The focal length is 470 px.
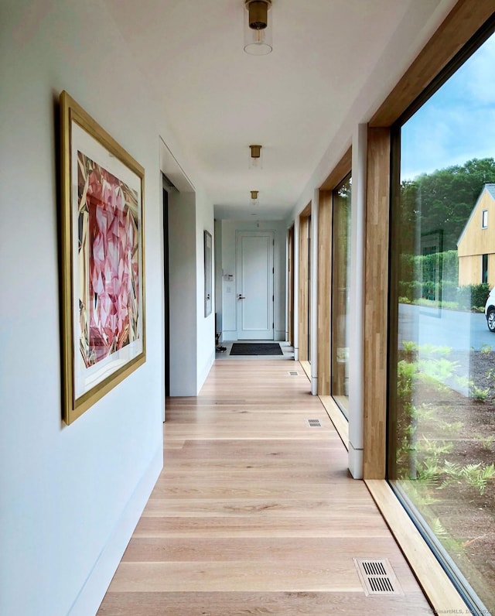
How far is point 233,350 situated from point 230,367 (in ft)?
5.74

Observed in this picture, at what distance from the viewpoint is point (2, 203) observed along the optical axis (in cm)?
110

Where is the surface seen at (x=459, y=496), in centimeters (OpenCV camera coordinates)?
(84, 75, 187)

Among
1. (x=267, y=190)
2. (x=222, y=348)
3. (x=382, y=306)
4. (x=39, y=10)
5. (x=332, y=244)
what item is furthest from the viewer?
(x=222, y=348)

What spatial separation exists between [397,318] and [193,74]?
1784 millimetres

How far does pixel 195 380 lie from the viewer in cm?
509

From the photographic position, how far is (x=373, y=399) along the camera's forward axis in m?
2.85

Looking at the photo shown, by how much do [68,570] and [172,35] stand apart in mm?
2202

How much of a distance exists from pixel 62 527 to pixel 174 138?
2941 millimetres

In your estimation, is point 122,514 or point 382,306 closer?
point 122,514

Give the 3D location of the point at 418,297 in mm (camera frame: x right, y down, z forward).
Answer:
(854, -52, 2340)

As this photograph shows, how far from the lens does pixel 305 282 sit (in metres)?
7.14

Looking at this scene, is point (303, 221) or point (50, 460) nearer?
point (50, 460)

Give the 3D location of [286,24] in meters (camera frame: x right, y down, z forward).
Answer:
(0.17, -1.25, 2.06)

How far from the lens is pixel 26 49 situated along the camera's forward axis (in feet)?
4.04

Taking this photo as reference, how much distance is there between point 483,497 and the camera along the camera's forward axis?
5.43 ft

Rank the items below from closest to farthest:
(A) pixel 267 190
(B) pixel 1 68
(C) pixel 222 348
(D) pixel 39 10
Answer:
(B) pixel 1 68
(D) pixel 39 10
(A) pixel 267 190
(C) pixel 222 348

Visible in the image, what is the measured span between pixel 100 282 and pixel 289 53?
1.52 meters

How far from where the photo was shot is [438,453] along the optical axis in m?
2.07

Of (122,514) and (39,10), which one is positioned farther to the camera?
(122,514)

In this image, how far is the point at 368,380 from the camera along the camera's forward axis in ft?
9.36

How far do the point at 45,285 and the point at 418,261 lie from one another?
1760 millimetres

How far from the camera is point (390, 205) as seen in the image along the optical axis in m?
2.79
